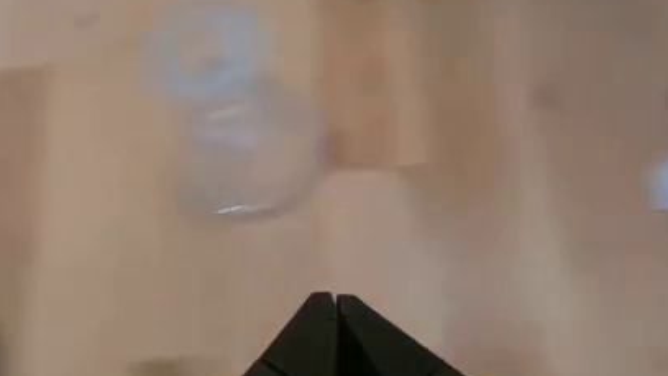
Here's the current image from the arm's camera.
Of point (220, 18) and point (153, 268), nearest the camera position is point (153, 268).
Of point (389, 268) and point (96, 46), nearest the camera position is point (389, 268).
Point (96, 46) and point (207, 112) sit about 73 mm from each other.
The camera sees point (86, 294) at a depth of 226 mm.
